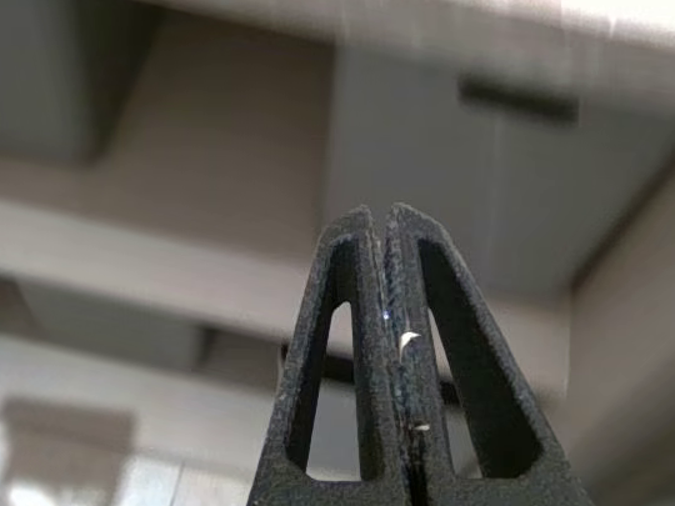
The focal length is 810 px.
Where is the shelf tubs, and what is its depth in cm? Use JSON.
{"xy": [498, 170], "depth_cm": 57.8}
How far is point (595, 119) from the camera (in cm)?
51.8
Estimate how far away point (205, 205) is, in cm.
76.2
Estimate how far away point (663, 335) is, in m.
0.531
